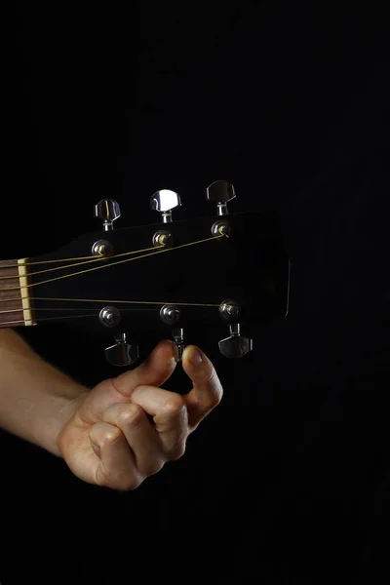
Judge whether the guitar headstock at (167, 279) lies more than 0.9 metres away from the camera. Write 1 for yes and 0 for no.
0
Judge whether the tuning peg at (235, 335) lies more than 0.5 metres away from the camera. Write 1 for yes and 0 for no.
1
Judge whether the spot at (158, 309) lies more than 1.7 metres away from the camera. Write 1 for yes and 0 for no.
0
Judge whether the spot at (234, 248) lies more than 0.36 metres away from the camera. Write 1 for yes and 0 for no.
1
Judge whether the spot at (2, 414) lies more than 1.8 metres away from the camera. Write 1 for yes and 0 for no.
0
Judge whether the spot at (111, 270) lies more than 1.5 metres away from the camera. Write 1 for yes and 0 for no.
0
